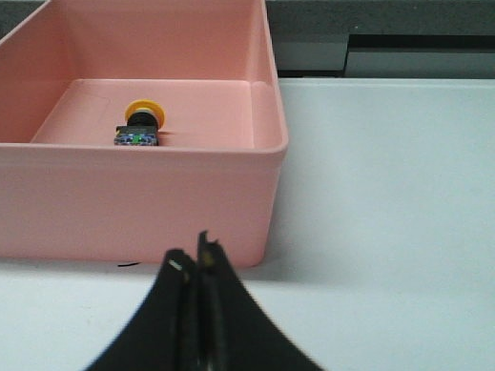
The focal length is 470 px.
Do we move right or left to line up with the pink bin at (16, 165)? Use a full sentence. The side of the gripper that the pink bin is on is the left.
Looking down the gripper's axis, how far ahead of the tips is the pink bin (cm)? Use a full sentence. For the fingertips to be even with the pink bin, the arm must advance 16.2 centimetres.
